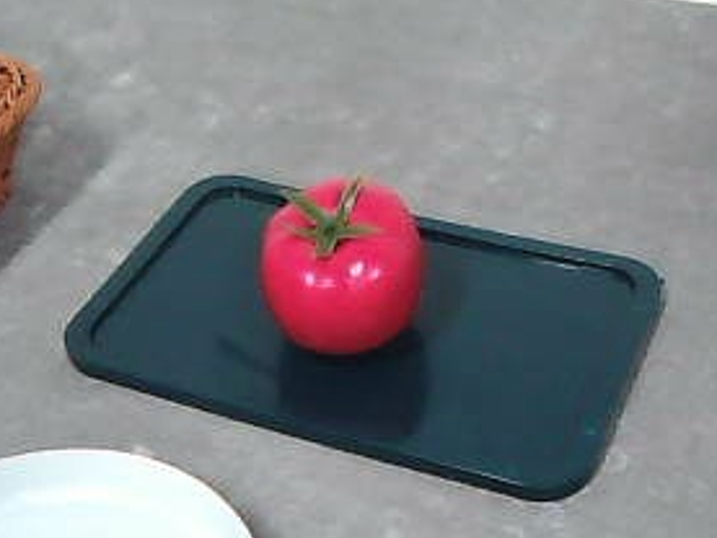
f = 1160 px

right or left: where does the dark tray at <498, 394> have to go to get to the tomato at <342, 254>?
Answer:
left
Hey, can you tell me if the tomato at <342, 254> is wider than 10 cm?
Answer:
No
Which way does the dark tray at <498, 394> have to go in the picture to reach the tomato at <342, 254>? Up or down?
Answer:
up
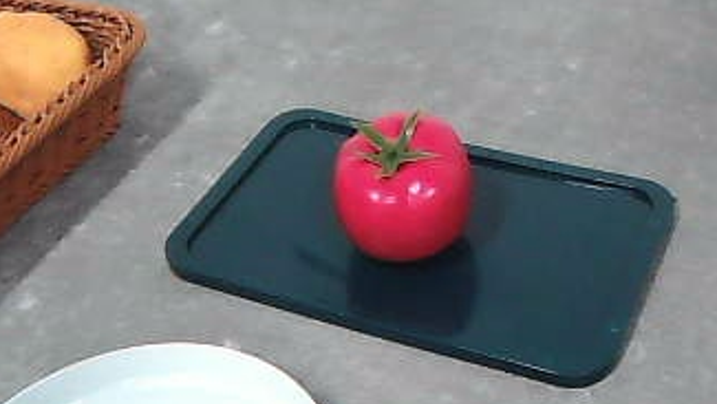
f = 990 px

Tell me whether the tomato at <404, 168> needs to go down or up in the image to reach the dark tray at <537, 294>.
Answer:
down
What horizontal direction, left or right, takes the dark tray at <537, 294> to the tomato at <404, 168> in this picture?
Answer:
left
